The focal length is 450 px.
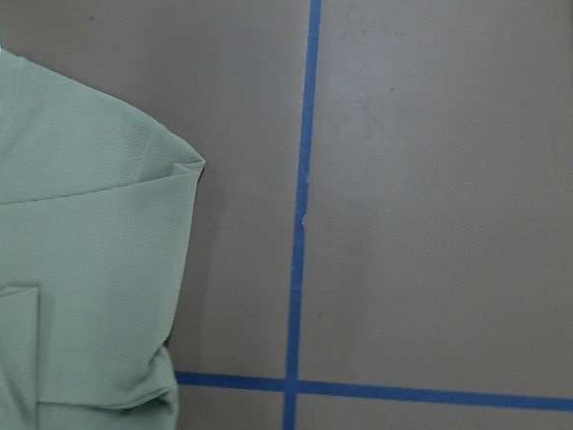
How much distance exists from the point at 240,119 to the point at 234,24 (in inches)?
3.84

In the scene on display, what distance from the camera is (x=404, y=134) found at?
15.97 inches

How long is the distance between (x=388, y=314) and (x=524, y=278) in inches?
4.67

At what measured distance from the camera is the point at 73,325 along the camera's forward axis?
364 millimetres

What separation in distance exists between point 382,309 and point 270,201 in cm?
13.0

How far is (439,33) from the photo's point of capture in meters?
0.428

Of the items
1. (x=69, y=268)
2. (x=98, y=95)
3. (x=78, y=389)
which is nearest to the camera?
(x=78, y=389)

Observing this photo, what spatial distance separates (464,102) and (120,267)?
0.335m

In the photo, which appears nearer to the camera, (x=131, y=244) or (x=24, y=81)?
(x=131, y=244)

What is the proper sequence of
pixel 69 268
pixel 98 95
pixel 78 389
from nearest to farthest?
pixel 78 389, pixel 69 268, pixel 98 95

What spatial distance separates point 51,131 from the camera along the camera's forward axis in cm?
40.4

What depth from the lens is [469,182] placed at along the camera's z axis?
39.6cm

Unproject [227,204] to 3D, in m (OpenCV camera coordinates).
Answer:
(-0.051, -0.009, 0.391)

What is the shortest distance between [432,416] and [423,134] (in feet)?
0.774

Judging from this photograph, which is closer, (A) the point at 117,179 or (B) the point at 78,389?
(B) the point at 78,389

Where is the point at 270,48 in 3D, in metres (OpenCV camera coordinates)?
(-0.015, -0.157, 0.424)

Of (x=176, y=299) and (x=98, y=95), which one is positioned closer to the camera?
(x=176, y=299)

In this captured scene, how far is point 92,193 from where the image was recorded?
391 millimetres

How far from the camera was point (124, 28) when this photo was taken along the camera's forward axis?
0.429 meters

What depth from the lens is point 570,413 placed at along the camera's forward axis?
35.4 centimetres

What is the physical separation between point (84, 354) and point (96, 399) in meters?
0.036

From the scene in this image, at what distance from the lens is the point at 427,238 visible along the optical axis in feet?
1.263

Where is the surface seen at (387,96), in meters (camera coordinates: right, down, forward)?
(0.092, -0.109, 0.414)
